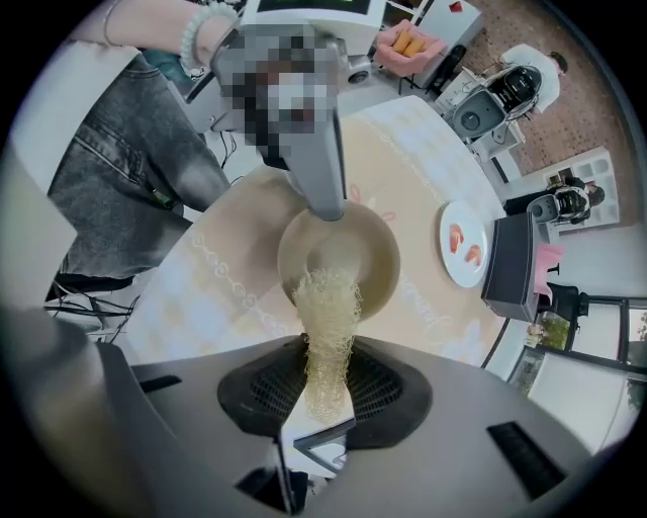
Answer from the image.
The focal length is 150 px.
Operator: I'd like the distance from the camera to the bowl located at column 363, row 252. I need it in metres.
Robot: 0.174 m
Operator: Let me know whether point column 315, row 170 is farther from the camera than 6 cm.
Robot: yes
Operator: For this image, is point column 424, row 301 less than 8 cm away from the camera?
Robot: no
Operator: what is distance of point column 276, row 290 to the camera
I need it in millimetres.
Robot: 177 mm
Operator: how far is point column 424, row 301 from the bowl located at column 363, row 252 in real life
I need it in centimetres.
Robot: 13.2 cm
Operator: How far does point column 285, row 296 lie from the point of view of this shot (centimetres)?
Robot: 17.8 cm
